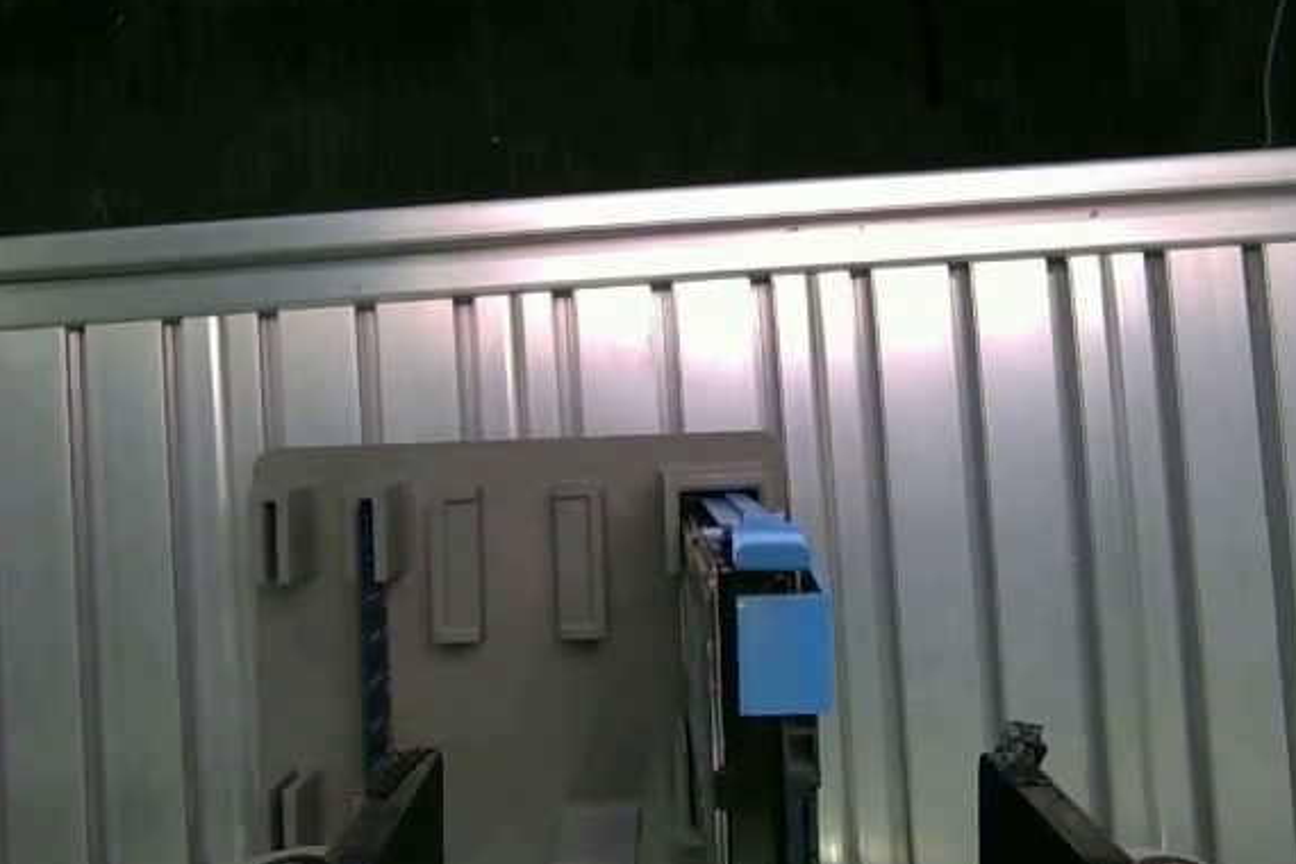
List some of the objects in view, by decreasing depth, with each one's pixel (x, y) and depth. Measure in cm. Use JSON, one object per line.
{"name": "blue plastic block", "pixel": [785, 640], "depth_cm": 19.8}
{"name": "blue plastic block", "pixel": [774, 542], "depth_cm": 19.5}

